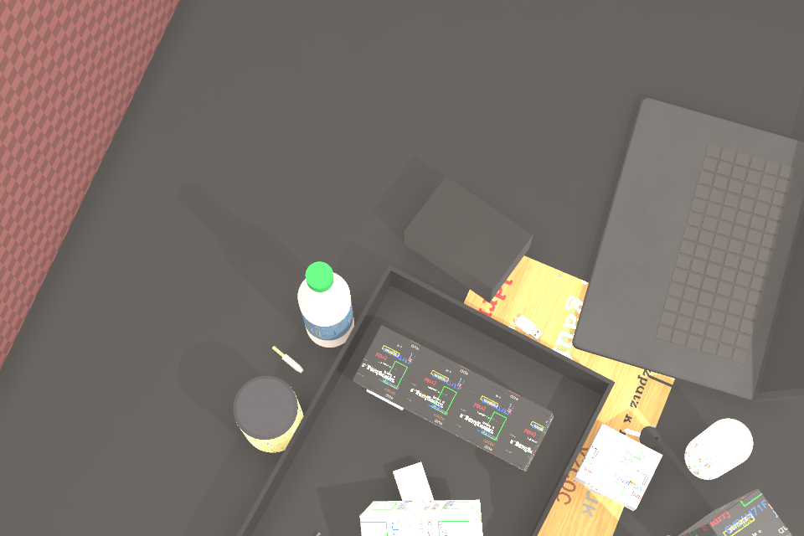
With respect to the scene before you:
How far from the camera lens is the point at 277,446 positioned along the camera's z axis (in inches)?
66.83

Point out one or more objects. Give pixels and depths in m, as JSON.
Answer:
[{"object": "key", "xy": [646, 435], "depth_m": 1.740}, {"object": "box", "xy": [454, 398], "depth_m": 1.650}]

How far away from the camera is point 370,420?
1.746 m

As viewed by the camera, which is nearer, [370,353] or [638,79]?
[370,353]

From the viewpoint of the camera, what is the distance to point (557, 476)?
5.668 feet

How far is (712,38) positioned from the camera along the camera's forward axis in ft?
6.175

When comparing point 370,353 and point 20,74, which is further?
point 370,353

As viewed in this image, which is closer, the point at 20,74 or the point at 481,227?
the point at 20,74

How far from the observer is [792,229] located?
70.84 inches

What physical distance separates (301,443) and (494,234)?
341 mm

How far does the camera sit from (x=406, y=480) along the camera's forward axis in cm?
170.6

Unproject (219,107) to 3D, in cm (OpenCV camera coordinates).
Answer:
(-23.5, -20.6, 185.8)

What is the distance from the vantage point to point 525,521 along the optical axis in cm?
171.4

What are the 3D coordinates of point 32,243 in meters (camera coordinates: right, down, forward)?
(-0.437, -0.029, 1.711)

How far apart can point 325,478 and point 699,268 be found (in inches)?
20.72

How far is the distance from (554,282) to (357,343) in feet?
0.845

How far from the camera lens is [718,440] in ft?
5.278

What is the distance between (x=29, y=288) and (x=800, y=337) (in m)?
0.924
